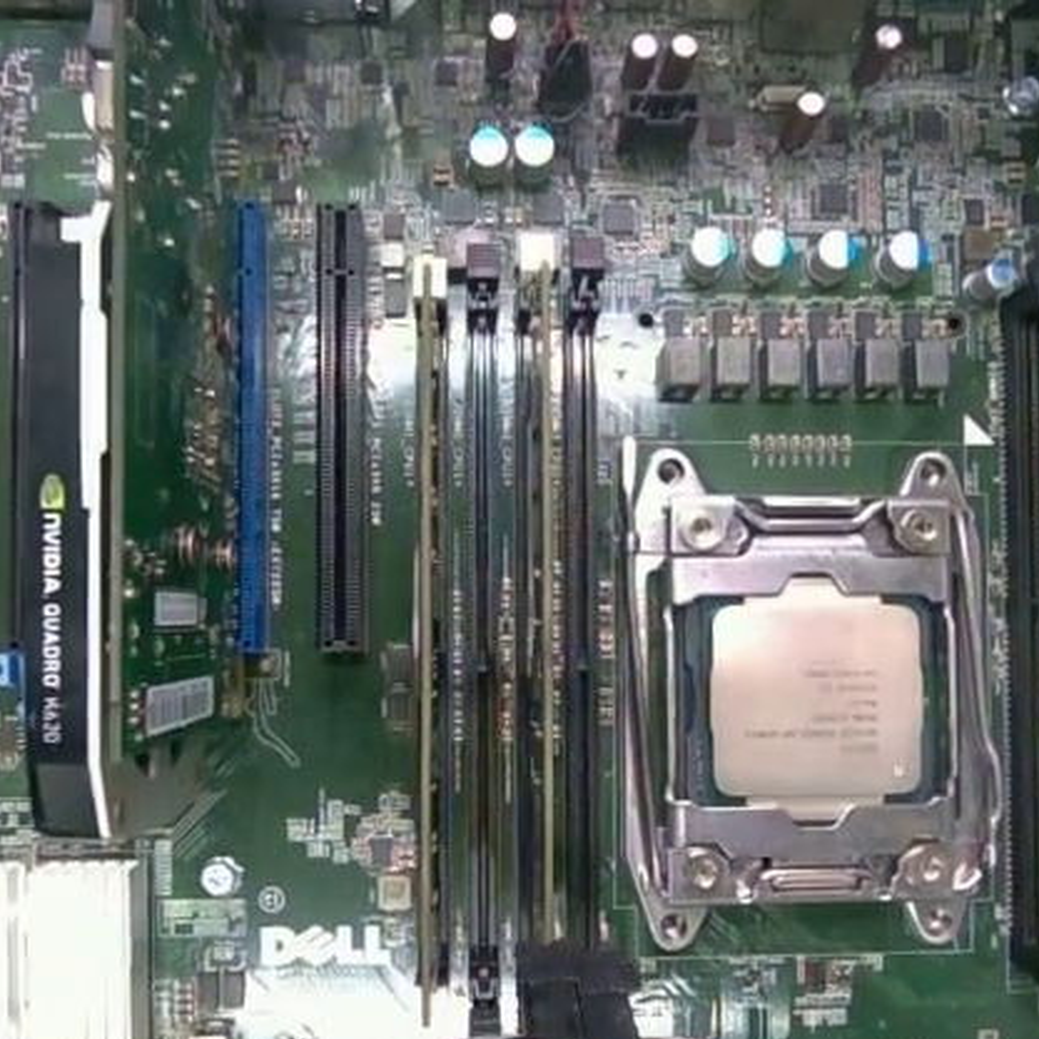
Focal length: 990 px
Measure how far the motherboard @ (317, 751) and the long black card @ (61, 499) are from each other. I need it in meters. 0.085 m.
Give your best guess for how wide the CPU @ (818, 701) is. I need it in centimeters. 4.4 cm.
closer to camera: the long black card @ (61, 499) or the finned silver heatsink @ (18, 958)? The long black card.
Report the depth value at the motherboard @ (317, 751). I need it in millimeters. 203 mm.
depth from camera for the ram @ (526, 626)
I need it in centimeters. 20.3 cm.
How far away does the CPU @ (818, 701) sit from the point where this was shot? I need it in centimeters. 19.9 cm.
